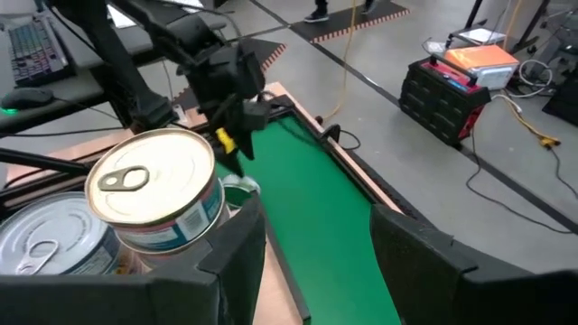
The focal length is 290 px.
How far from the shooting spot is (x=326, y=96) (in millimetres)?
2517

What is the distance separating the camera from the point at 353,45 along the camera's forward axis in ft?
10.42

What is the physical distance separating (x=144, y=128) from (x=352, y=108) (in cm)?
195.7

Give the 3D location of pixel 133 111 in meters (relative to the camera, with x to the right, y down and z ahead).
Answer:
(-0.351, -0.116, 0.637)

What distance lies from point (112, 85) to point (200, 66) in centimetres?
58.7

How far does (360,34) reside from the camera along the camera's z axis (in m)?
3.35

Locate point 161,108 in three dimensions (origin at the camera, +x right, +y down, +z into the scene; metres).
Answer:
(-0.297, -0.124, 0.654)

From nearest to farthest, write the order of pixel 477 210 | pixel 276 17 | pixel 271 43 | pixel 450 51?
1. pixel 477 210
2. pixel 450 51
3. pixel 271 43
4. pixel 276 17

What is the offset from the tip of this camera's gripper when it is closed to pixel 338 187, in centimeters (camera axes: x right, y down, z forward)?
(9.5, 3.6, 59.2)

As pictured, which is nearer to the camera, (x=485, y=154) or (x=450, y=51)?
(x=485, y=154)

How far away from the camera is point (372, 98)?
2486 millimetres

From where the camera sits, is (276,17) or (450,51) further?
(276,17)

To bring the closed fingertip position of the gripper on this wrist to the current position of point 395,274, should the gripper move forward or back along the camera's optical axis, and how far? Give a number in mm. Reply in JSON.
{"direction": "back", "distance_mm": 23}

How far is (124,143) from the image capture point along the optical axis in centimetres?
22.2

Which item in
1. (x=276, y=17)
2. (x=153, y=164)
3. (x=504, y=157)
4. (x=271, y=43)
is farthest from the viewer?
(x=276, y=17)

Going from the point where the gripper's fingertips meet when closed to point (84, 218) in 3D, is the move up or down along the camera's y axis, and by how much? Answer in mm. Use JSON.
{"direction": "down", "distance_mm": 29}

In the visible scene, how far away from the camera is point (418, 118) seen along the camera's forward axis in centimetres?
226.0

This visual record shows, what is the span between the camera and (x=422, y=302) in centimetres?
7.2

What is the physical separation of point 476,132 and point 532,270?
1.09 metres

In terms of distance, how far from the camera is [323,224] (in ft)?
2.08

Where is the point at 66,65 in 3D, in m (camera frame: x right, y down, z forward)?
(-0.680, -0.296, 0.865)

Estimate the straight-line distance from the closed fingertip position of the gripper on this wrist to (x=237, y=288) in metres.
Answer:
0.05

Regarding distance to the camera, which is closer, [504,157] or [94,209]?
[94,209]

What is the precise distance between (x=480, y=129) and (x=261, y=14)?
9.514 feet

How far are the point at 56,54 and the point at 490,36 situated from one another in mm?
3568

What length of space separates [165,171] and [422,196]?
1826mm

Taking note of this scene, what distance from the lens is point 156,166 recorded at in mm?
211
